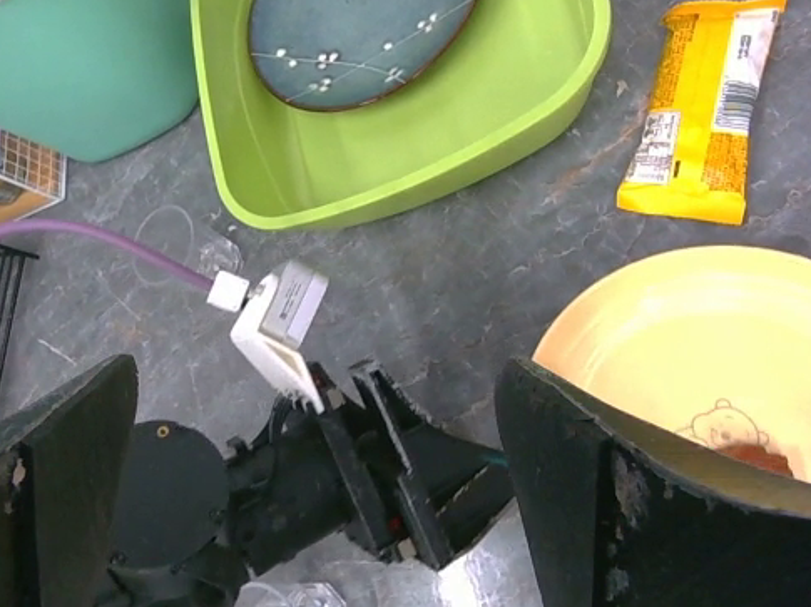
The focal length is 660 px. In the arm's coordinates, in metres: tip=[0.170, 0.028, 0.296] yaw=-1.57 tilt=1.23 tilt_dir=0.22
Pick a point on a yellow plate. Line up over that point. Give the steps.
Yellow plate: pixel (729, 346)
Going straight down, the gripper lands at: (573, 436)
Error right in the image ~ 0.088 m
Error up in the image ~ 0.042 m
Image right, in the arm's axes = (cos(yaw), sin(yaw)) = (cos(-1.57), sin(-1.57)) = (0.001, -1.000)
Image up, in the arm's axes = (-sin(yaw), cos(yaw)) = (1.000, 0.001)
Move = error right * image right + error up * image up = 0.088 * (0.001, -1.000) + 0.042 * (1.000, 0.001) = (0.042, -0.088) m
New position = tip + move = (0.170, 0.028) + (0.042, -0.088) = (0.212, -0.060) m
Distance to move = sqrt(0.042**2 + (-0.088)**2) = 0.098 m
Already lined up (within 0.02 m)? 0.098 >= 0.02, so no
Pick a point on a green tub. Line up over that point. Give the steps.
Green tub: pixel (505, 89)
Going straight down, the gripper lands at: (573, 436)
Error right in the image ~ -0.016 m
Error up in the image ~ 0.236 m
Image right, in the arm's axes = (cos(yaw), sin(yaw)) = (cos(-1.57), sin(-1.57)) = (0.001, -1.000)
Image up, in the arm's axes = (-sin(yaw), cos(yaw)) = (1.000, 0.001)
Move = error right * image right + error up * image up = -0.016 * (0.001, -1.000) + 0.236 * (1.000, 0.001) = (0.236, 0.016) m
New position = tip + move = (0.170, 0.028) + (0.236, 0.016) = (0.406, 0.044) m
Distance to move = sqrt(0.236**2 + 0.016**2) = 0.237 m
Already lined up (within 0.02 m)? 0.237 >= 0.02, so no
